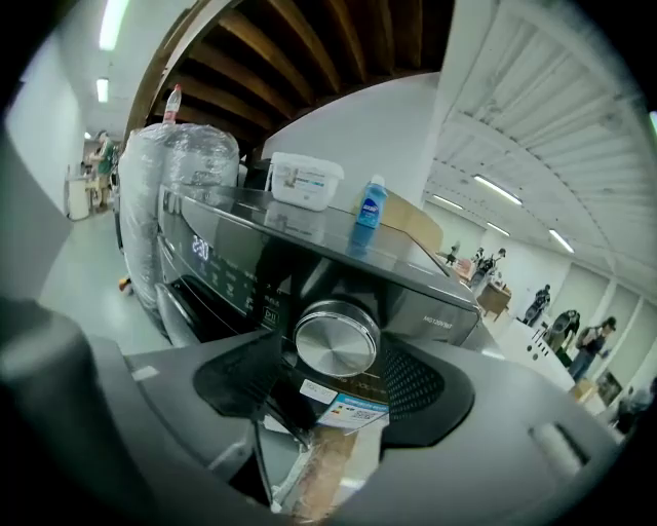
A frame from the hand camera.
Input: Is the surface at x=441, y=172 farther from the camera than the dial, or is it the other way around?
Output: The surface at x=441, y=172.
